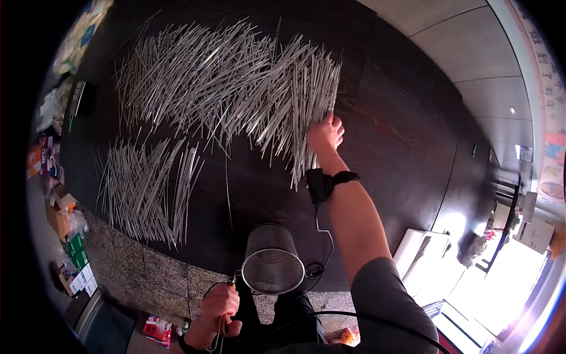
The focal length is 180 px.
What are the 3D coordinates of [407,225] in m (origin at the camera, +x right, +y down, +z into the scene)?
(0.472, 0.215, 0.700)

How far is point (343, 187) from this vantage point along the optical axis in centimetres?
33.8

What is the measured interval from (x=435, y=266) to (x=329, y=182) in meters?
0.866

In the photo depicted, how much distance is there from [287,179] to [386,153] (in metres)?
0.365

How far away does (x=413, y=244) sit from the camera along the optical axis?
0.614m

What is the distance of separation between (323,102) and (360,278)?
45.2 cm

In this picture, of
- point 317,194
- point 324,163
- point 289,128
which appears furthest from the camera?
point 289,128

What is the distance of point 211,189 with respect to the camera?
18.61 inches

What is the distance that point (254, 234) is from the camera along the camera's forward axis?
0.491 m

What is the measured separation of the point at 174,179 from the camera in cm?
44.2

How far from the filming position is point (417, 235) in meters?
0.622

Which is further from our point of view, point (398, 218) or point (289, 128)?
point (398, 218)

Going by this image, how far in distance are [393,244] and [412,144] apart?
0.449 metres

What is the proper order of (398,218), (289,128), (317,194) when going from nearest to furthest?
(317,194) → (289,128) → (398,218)

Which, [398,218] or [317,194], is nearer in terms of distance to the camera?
[317,194]

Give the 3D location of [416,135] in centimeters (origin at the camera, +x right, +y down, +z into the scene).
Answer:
(45.6, -17.3, 61.2)

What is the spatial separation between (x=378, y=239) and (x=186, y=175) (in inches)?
20.11

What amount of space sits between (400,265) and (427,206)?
311 mm

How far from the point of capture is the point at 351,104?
21.03 inches

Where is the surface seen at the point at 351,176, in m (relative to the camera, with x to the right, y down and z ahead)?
(0.098, -0.003, 0.361)

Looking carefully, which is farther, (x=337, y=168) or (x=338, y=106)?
(x=338, y=106)

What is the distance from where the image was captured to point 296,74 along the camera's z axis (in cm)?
46.0

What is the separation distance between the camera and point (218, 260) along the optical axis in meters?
0.526
